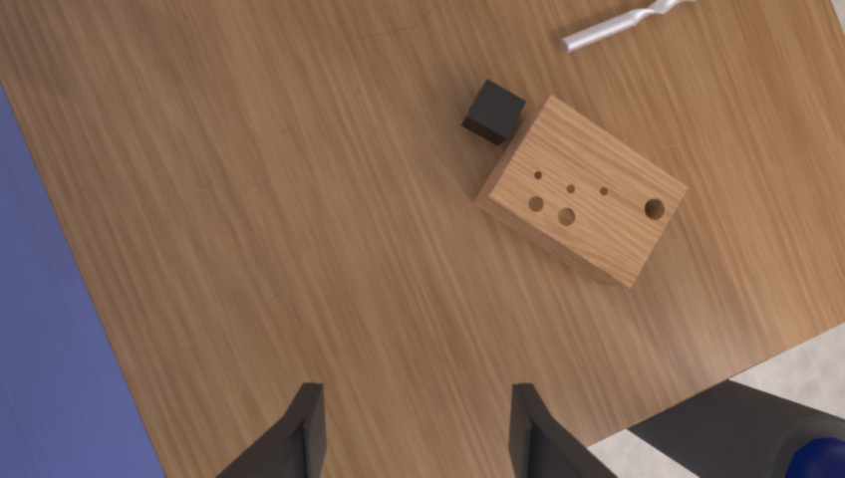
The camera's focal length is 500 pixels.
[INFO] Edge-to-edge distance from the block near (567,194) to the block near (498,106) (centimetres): 0.6
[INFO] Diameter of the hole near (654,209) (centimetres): 1.3
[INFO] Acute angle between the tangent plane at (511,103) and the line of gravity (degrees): 90
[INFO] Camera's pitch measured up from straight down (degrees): 7
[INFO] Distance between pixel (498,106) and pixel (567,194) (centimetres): 7.2
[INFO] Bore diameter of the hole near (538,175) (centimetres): 0.5
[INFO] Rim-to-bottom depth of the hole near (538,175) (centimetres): 0.5
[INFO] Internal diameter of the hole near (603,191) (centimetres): 0.5
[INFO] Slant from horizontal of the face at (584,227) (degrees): 0
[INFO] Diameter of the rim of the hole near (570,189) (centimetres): 0.5
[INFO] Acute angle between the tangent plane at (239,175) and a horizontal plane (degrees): 0
